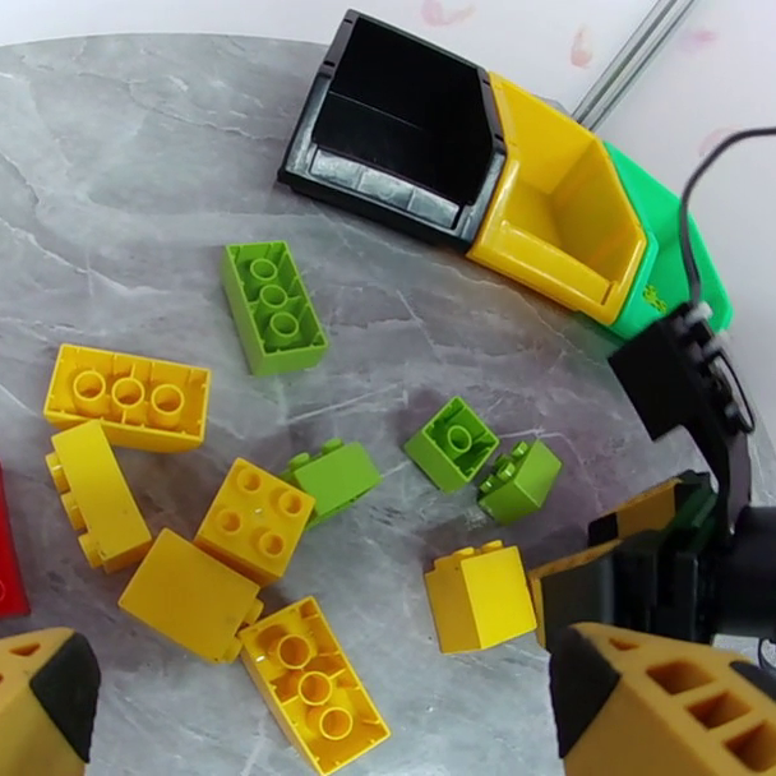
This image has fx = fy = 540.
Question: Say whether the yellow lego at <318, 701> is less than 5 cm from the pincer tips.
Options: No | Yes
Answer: No

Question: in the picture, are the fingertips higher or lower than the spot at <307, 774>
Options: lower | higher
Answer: higher

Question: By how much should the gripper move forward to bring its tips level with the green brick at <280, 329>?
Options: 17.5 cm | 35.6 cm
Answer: 17.5 cm

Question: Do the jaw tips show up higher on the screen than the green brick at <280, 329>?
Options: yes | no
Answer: no

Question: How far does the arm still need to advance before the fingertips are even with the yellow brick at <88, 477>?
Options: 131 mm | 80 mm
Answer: 80 mm

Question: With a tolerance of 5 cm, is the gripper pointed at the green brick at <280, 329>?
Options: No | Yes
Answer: Yes

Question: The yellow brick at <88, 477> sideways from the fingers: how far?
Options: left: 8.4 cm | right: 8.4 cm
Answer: left: 8.4 cm

